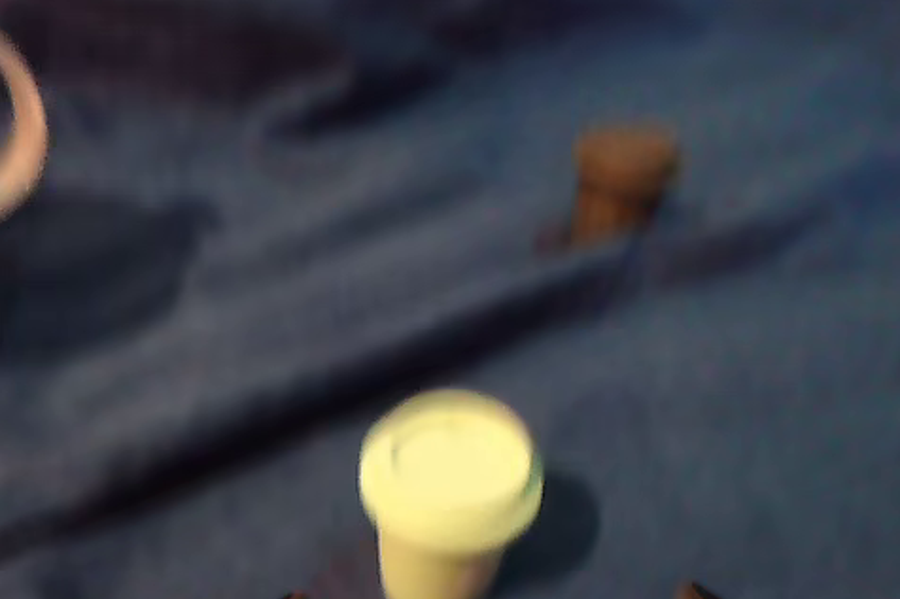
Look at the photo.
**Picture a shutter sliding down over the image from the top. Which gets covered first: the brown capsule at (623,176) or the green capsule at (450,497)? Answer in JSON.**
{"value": "the brown capsule"}

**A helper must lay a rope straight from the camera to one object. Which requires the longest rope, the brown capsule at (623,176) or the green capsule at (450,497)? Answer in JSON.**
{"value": "the brown capsule"}

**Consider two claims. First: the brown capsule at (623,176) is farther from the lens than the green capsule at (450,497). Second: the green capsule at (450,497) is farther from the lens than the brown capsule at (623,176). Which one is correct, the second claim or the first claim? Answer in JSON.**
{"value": "the first claim"}

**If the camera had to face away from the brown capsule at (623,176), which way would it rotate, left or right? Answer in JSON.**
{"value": "left"}

